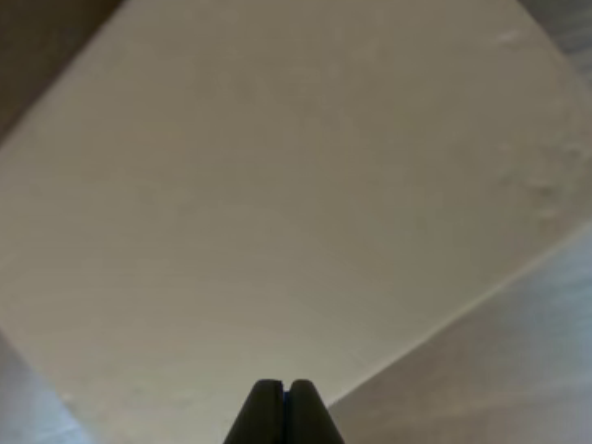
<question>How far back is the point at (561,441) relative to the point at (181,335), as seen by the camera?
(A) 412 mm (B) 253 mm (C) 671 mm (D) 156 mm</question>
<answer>(D) 156 mm</answer>
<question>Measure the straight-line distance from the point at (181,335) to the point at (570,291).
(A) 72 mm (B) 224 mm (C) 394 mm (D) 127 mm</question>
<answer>(B) 224 mm</answer>
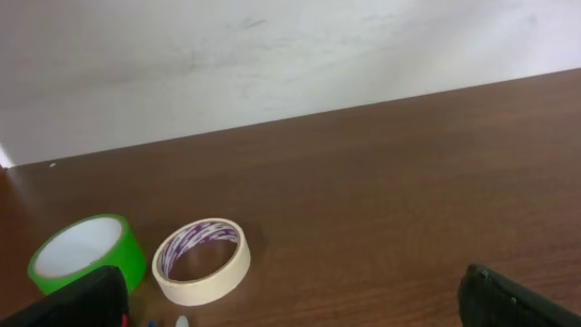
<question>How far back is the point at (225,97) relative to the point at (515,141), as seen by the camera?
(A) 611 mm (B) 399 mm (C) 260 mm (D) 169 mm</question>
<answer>(D) 169 mm</answer>
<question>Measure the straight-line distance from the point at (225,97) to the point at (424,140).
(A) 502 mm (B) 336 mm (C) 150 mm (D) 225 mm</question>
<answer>(B) 336 mm</answer>
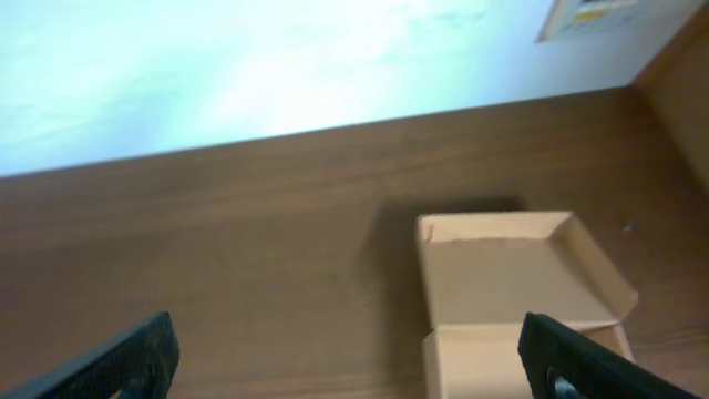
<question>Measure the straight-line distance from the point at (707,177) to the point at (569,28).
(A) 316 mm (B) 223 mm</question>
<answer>(A) 316 mm</answer>
